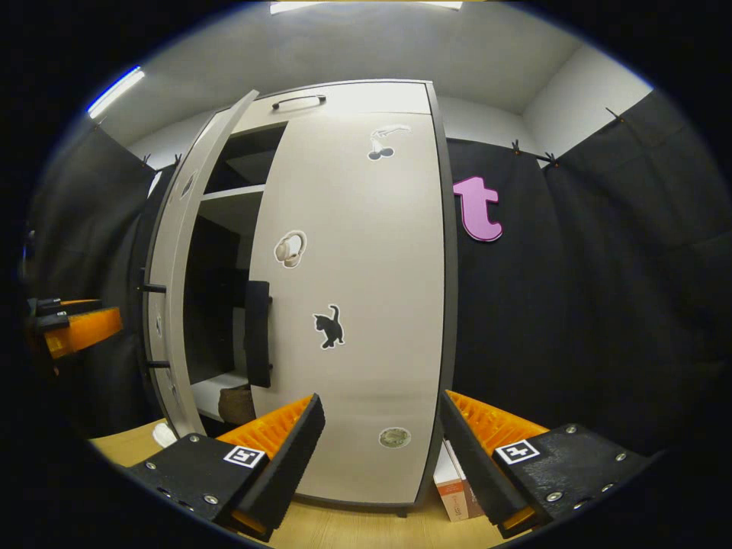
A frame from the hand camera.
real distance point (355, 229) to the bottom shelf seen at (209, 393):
47.9 cm
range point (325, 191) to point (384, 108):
22.3 cm
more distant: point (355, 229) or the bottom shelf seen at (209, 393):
The bottom shelf seen at (209, 393)
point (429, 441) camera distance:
25.4 cm
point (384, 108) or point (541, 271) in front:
Point (384, 108)
